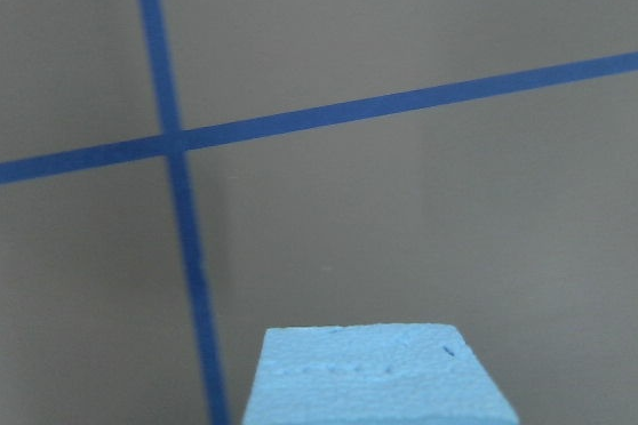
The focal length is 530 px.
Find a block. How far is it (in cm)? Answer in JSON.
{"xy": [377, 374], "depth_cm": 11.7}
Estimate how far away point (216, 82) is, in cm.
25.7
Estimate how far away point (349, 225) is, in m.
0.271
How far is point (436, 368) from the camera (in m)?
0.120
